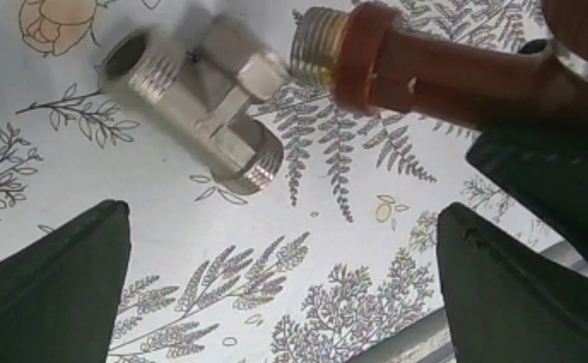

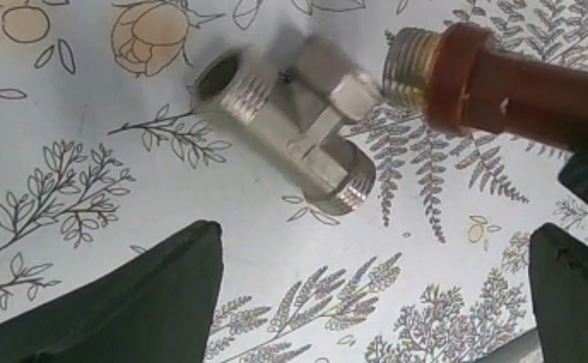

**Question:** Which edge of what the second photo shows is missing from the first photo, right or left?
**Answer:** Left.

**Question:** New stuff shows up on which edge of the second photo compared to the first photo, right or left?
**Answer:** Left.

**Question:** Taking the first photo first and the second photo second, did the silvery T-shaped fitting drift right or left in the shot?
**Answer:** Right.

